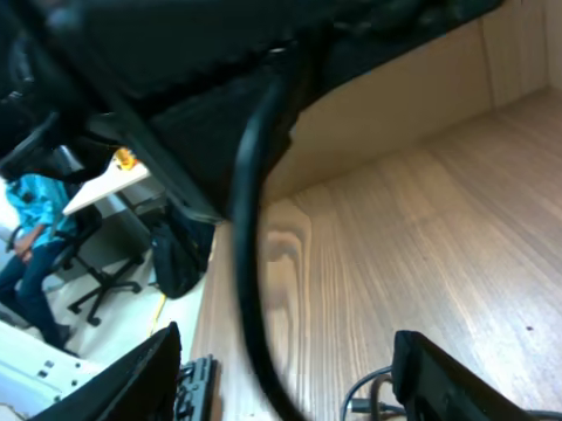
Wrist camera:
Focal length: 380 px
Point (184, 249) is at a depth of 203.4 centimetres.
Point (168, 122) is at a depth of 8.8 centimetres.
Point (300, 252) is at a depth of 70.8 centimetres.
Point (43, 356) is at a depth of 35.9 centimetres.
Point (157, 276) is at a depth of 212.6 centimetres.
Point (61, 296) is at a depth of 275.5 centimetres.
